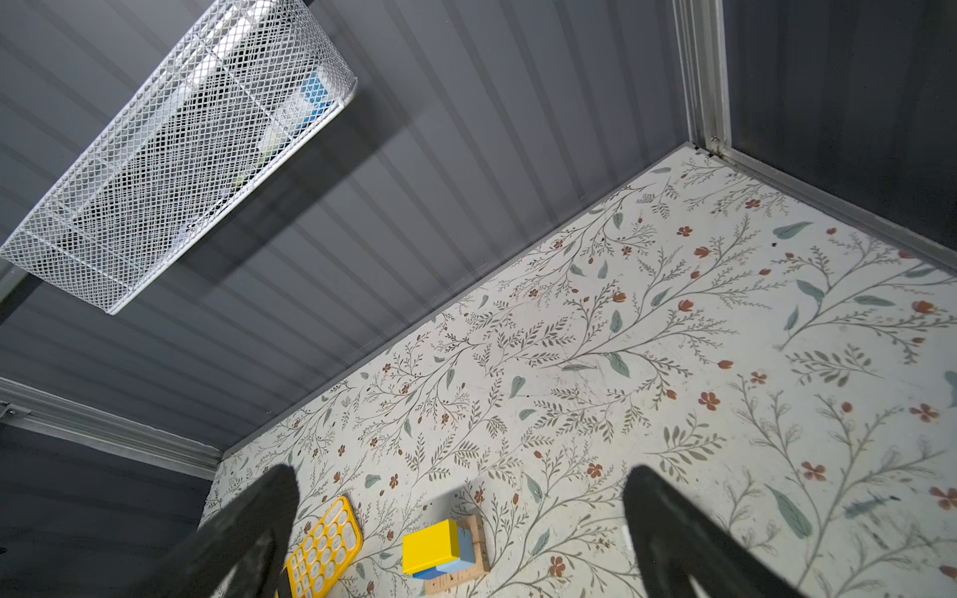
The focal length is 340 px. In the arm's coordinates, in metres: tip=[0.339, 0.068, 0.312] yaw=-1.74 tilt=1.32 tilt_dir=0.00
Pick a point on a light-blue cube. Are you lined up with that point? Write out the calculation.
Light-blue cube: at (466, 551)
Where the gripper would land if it went straight down: (660, 597)
Error right in the image ~ -0.165 m
Error up in the image ~ 0.041 m
Image right, in the arm's axes = (cos(yaw), sin(yaw)) = (cos(-1.74), sin(-1.74)) = (-0.168, -0.986)
Image up, in the arm's axes = (-sin(yaw), cos(yaw)) = (0.986, -0.168)
Move = error right * image right + error up * image up = -0.165 * (-0.168, -0.986) + 0.041 * (0.986, -0.168) = (0.068, 0.156) m
New position = tip + move = (0.339, 0.068) + (0.068, 0.156) = (0.407, 0.224) m
Distance to move = sqrt(0.068**2 + 0.156**2) = 0.170 m
Lined up (within 0.02 m)? 0.170 >= 0.02, so no
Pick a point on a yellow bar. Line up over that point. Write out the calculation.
Yellow bar: at (430, 551)
Where the gripper would land if it went straight down: (660, 597)
Error right in the image ~ -0.190 m
Error up in the image ~ 0.040 m
Image right, in the arm's axes = (cos(yaw), sin(yaw)) = (cos(-1.74), sin(-1.74)) = (-0.168, -0.986)
Image up, in the arm's axes = (-sin(yaw), cos(yaw)) = (0.986, -0.168)
Move = error right * image right + error up * image up = -0.190 * (-0.168, -0.986) + 0.040 * (0.986, -0.168) = (0.071, 0.181) m
New position = tip + move = (0.339, 0.068) + (0.071, 0.181) = (0.410, 0.249) m
Distance to move = sqrt(0.071**2 + 0.181**2) = 0.194 m
Lined up to begin with (within 0.02 m)? 0.194 >= 0.02, so no
